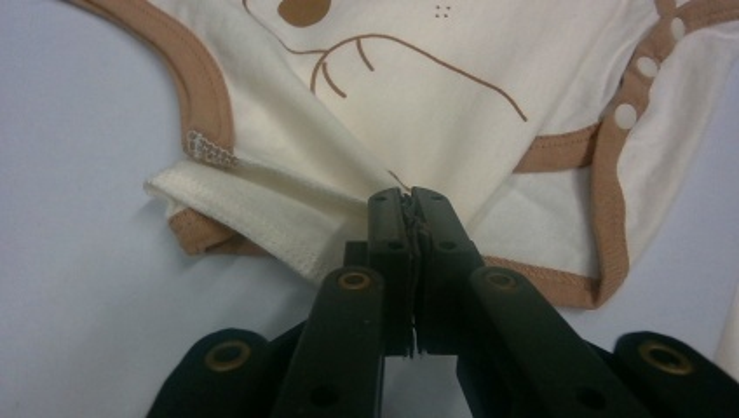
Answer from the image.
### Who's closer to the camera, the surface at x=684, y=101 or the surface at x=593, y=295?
The surface at x=593, y=295.

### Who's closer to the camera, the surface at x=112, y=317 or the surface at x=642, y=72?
The surface at x=112, y=317.

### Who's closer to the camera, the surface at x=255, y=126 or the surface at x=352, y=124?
The surface at x=255, y=126.

